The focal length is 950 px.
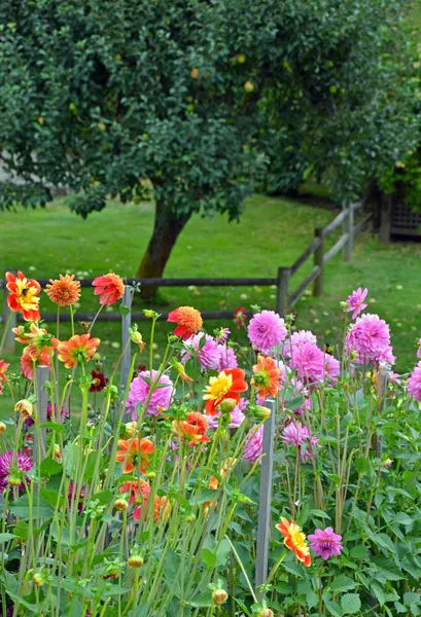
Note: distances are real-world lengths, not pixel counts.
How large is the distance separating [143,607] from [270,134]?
7.79 meters

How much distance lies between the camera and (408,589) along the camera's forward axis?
287cm

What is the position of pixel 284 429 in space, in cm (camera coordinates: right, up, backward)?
(22, -37, -289)

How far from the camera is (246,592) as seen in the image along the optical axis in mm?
2637

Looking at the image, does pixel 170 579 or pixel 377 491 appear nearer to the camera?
pixel 170 579

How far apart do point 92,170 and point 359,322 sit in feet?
18.8

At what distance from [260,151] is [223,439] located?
716 centimetres

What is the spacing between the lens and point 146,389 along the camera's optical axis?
265cm

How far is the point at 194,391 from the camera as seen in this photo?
2924mm

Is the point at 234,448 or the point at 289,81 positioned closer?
the point at 234,448

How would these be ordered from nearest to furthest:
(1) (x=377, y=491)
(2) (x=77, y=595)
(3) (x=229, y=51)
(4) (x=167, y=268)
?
(2) (x=77, y=595) < (1) (x=377, y=491) < (3) (x=229, y=51) < (4) (x=167, y=268)

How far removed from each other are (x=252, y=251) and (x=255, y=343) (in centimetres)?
1229

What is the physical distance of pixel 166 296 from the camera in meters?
11.1

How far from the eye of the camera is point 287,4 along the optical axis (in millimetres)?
8148

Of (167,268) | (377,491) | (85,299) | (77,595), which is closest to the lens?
(77,595)

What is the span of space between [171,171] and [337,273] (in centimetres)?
598

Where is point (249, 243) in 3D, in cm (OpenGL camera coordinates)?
(65, 108, -1580)

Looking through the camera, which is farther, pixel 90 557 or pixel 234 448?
pixel 234 448

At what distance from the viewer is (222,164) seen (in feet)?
26.8

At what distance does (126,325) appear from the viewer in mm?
2994

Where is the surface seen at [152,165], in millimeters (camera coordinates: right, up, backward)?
(-489, 1219, -8086)

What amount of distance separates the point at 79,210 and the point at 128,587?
6.54 metres

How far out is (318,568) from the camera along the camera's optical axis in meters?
2.57
